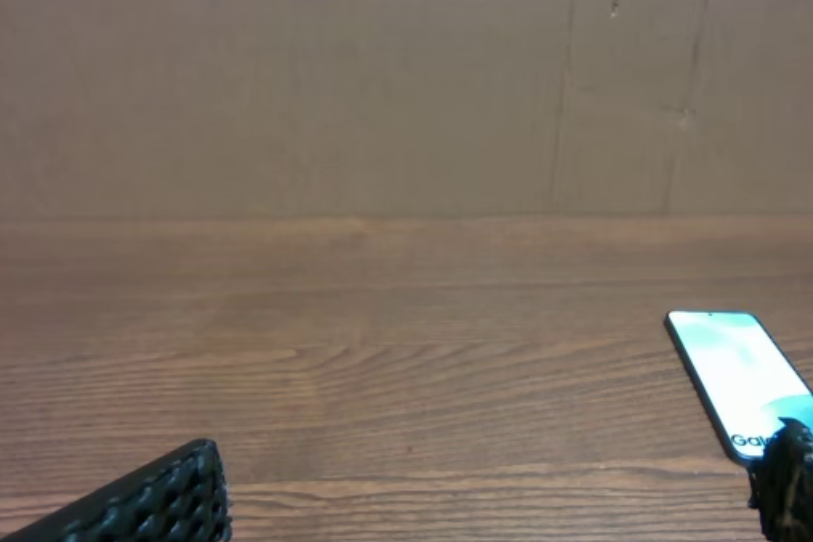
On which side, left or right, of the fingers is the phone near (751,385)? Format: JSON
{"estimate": "right"}

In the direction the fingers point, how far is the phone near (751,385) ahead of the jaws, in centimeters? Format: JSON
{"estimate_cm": 22.1}

